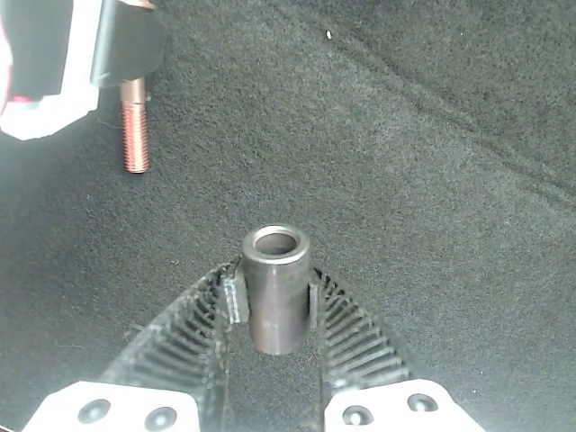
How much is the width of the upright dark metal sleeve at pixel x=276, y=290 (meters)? Best guess: 0.018 m.
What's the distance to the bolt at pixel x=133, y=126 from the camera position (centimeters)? The camera is 17.8 cm from the bolt at pixel x=133, y=126.
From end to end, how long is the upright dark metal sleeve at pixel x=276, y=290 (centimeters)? 4.1 cm.
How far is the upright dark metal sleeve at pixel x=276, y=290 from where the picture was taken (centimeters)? It's about 11.5 cm away.
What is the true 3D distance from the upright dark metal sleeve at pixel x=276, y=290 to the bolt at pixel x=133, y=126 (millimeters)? Close to 110 mm.
